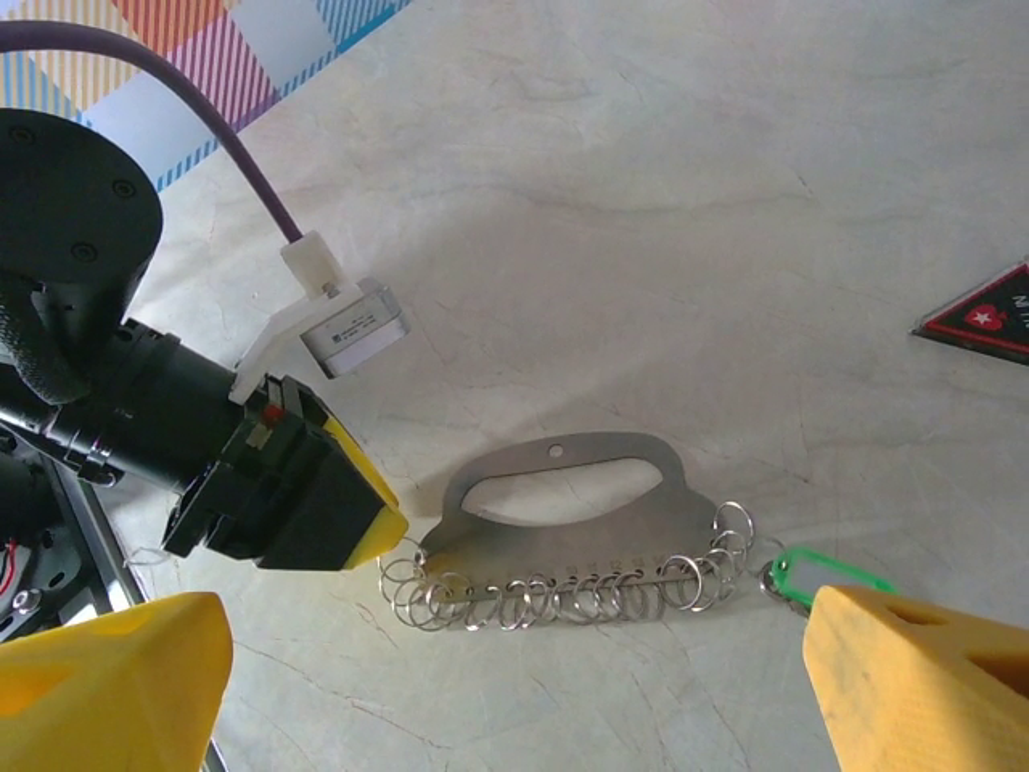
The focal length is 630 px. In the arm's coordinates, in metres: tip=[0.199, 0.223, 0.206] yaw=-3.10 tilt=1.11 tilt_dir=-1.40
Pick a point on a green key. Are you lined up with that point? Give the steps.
Green key: pixel (801, 570)
Going straight down, the gripper lands at: (647, 762)
Offset right in the picture ≈ 0.074 m
Offset up in the picture ≈ 0.068 m
Picture right, in the arm's axes = (cos(yaw), sin(yaw)) = (cos(-3.10), sin(-3.10)) = (-0.999, -0.042)
Picture up, in the arm's axes = (-sin(yaw), cos(yaw)) = (0.042, -0.999)
Move = offset right × picture right + offset up × picture up = 0.074 × (-0.999, -0.042) + 0.068 × (0.042, -0.999) = (-0.071, -0.071) m
Goal = tip + move = (0.199, 0.223) + (-0.071, -0.071) = (0.128, 0.152) m
Length of the move = √((-0.071)² + (-0.071)²) = 0.100 m
Lined up (within 0.02 m)? 0.100 ≥ 0.02, so no
